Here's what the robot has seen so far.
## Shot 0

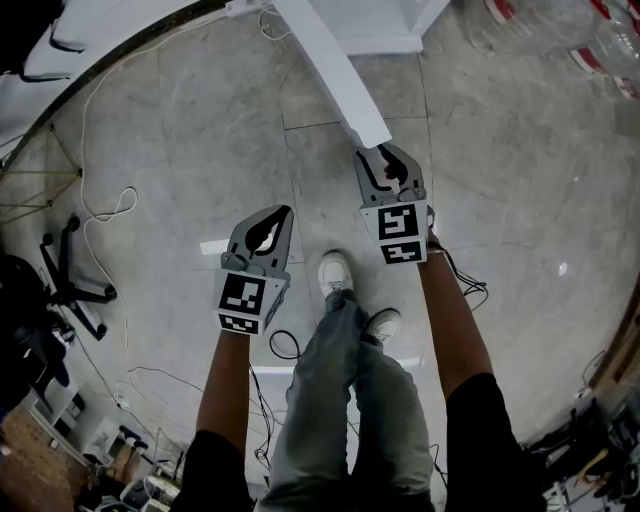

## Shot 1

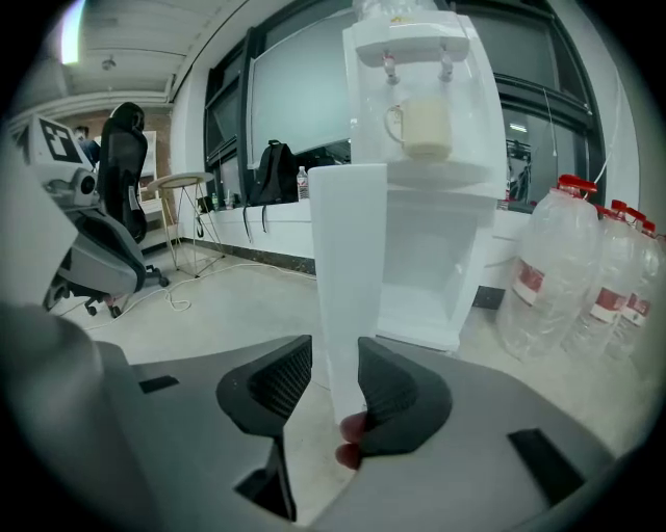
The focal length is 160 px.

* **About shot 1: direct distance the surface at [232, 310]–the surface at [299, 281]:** 34.0 cm
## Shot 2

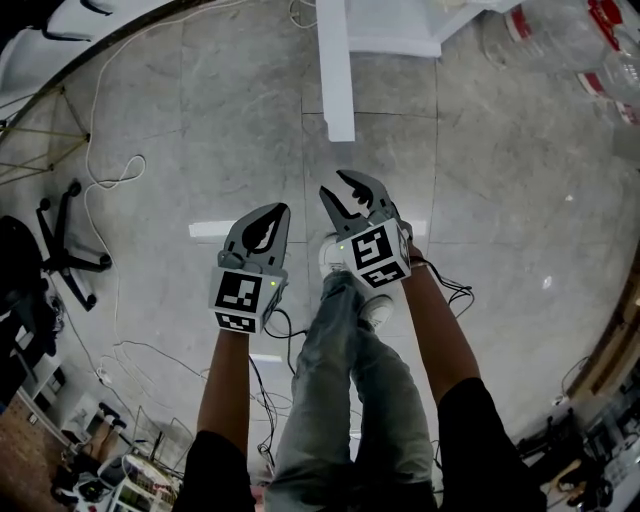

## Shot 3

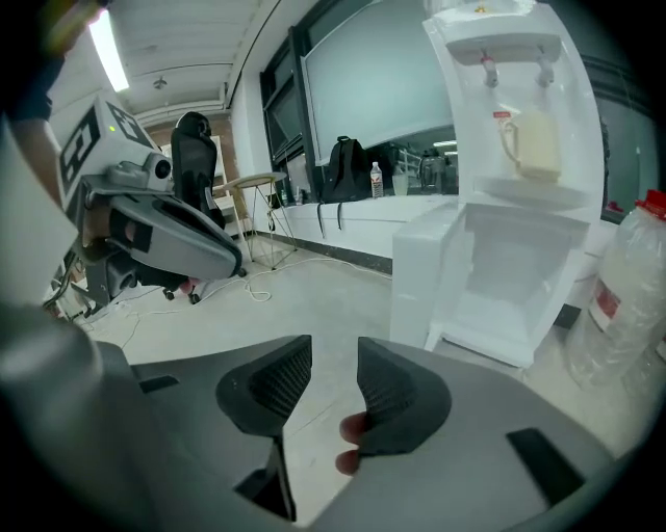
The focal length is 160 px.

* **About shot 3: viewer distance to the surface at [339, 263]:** 105.6 cm
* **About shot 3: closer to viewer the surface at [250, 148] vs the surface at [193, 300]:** the surface at [193, 300]
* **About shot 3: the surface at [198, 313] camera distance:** 67.7 cm
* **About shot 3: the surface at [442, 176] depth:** 58.7 cm
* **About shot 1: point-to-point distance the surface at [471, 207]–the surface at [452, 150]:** 11.3 cm
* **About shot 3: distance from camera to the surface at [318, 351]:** 44.8 cm
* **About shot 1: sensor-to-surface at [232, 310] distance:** 56.7 cm
